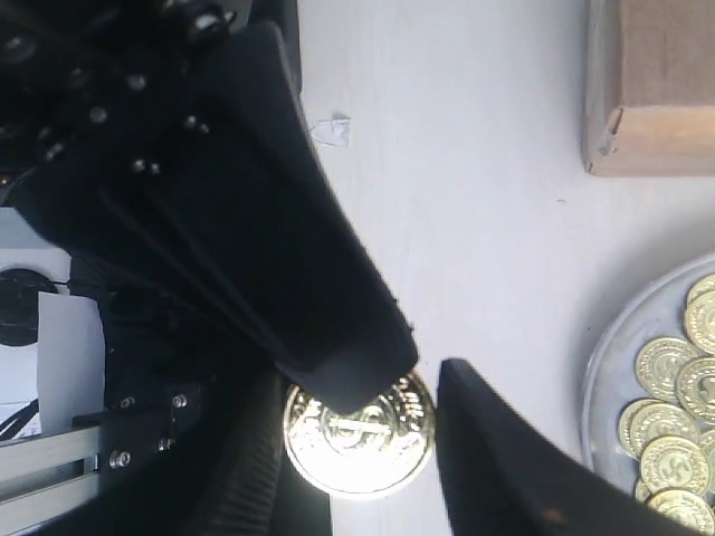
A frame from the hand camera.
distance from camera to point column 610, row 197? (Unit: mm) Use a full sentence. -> Seen from the camera, point column 610, row 197 lies at a depth of 324 millimetres.
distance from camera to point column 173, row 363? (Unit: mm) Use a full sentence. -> Seen from the camera, point column 173, row 363 lies at a depth of 428 millimetres.
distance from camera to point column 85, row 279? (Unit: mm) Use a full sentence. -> Seen from the camera, point column 85, row 279 lies at a depth of 466 millimetres.
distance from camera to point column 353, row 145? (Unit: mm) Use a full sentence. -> Seen from the camera, point column 353, row 145 lies at a depth of 381 millimetres.
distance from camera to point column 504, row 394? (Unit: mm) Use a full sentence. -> Seen from the camera, point column 504, row 394 lies at a depth of 327 millimetres.
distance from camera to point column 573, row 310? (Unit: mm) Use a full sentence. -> Seen from the camera, point column 573, row 310 lies at a depth of 322 millimetres.
